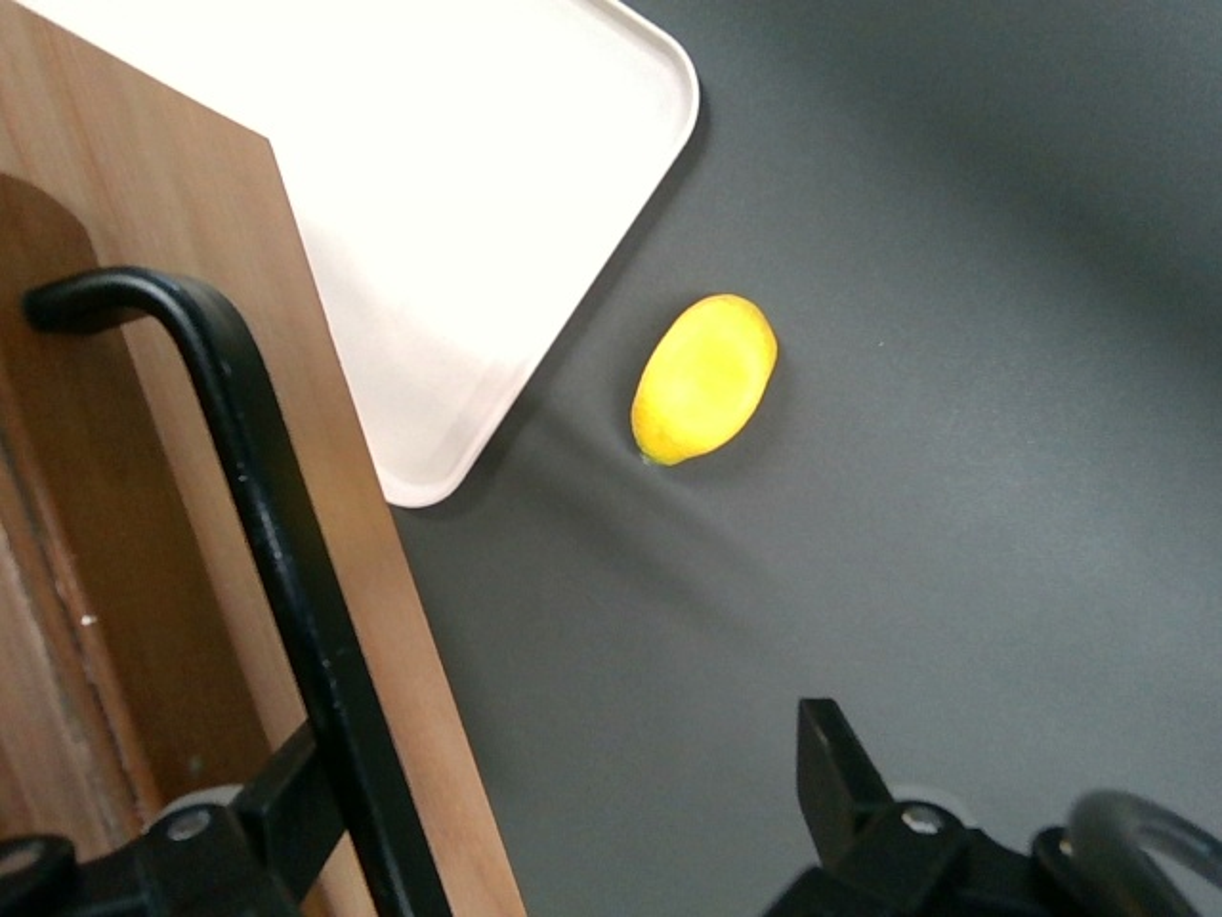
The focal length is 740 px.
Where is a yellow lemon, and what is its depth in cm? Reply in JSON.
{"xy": [707, 373], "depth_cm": 33.4}
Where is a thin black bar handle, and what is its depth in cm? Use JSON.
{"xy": [96, 300], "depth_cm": 12.6}
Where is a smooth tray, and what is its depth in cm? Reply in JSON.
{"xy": [472, 148], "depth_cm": 37.2}
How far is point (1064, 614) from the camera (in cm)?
36.7
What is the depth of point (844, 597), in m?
0.38
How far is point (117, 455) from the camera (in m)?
0.14
